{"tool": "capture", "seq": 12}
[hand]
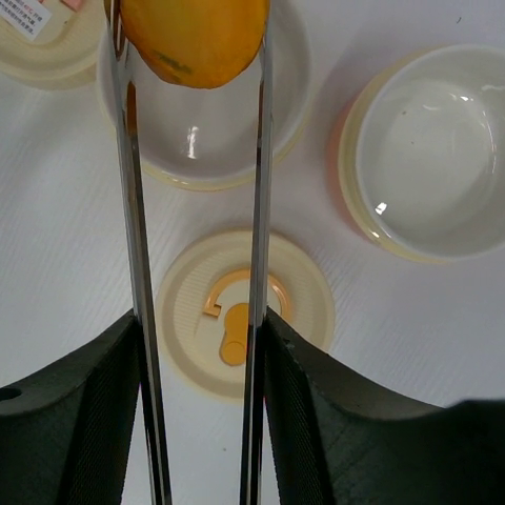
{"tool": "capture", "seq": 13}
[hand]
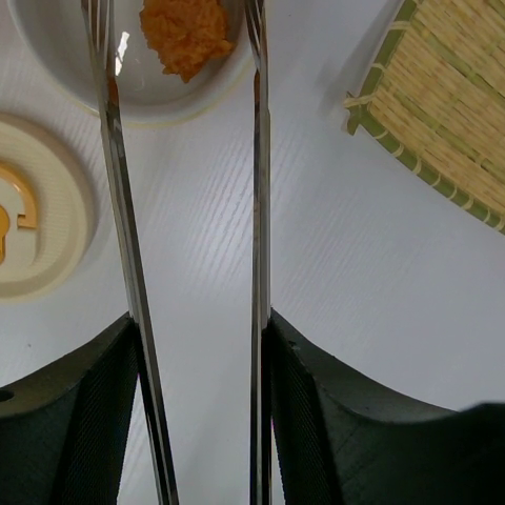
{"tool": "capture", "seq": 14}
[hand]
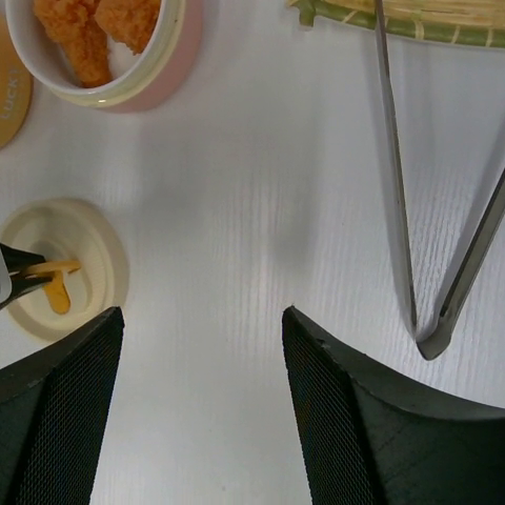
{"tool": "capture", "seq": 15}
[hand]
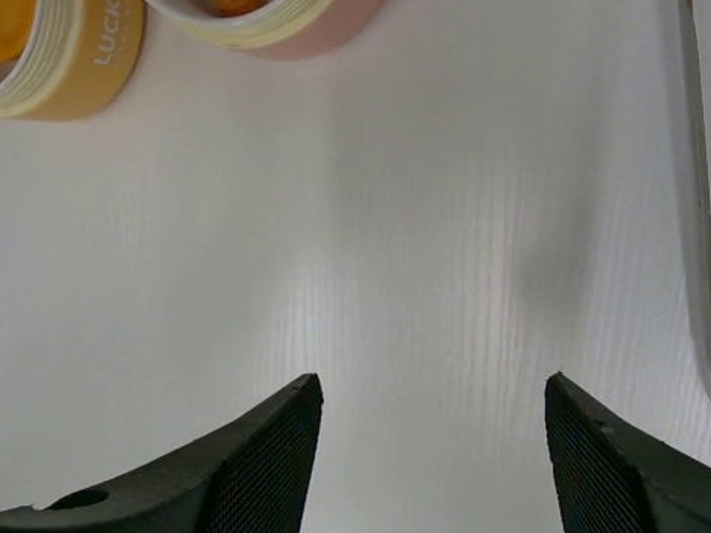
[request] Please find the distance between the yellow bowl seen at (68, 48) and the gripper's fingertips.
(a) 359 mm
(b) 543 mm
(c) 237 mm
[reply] c
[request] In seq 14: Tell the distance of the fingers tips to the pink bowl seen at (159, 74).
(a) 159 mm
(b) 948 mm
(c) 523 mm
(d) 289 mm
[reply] a
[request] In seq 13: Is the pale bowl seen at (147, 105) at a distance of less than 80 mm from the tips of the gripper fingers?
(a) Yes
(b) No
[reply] b
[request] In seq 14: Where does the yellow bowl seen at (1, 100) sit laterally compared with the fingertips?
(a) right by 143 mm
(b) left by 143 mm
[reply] b
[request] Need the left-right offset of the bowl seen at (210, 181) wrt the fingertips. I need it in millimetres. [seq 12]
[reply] right by 4 mm
